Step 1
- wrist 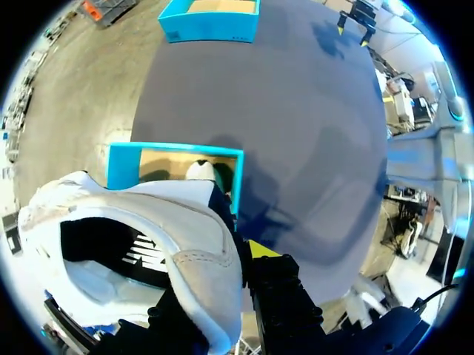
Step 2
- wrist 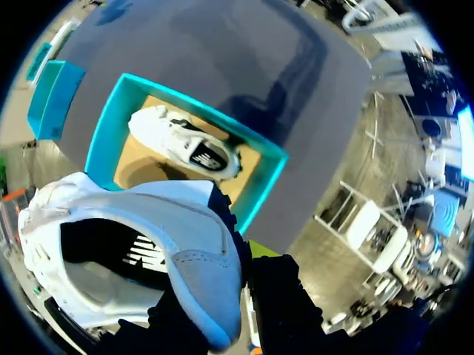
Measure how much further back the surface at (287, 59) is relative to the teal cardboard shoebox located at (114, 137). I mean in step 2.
around 5 cm
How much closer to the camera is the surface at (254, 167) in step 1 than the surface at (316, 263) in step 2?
107 cm
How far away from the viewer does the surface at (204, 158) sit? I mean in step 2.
around 34 cm
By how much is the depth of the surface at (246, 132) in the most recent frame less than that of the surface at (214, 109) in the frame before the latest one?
15 cm
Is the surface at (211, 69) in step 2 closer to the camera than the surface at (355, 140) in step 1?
yes
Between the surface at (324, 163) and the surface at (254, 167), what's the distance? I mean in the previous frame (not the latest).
around 22 cm
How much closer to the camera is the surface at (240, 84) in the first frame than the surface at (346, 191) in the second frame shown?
91 cm
